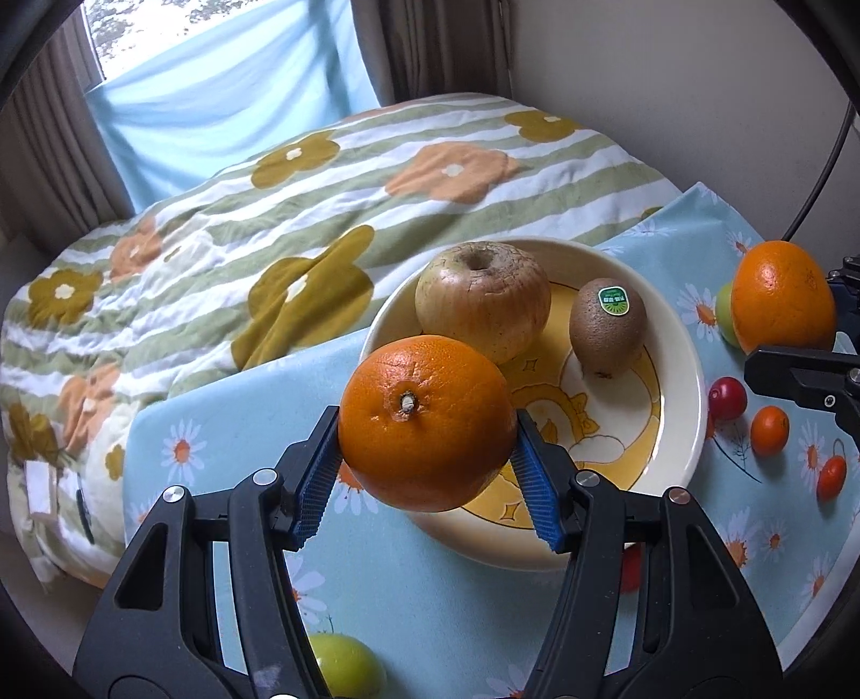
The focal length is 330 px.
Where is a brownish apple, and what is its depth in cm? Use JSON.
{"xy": [484, 300], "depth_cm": 14.9}
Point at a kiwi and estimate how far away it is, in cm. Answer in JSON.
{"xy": [607, 328], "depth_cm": 16.4}
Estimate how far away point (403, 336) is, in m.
0.195
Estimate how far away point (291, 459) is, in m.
0.082
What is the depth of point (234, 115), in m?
0.923
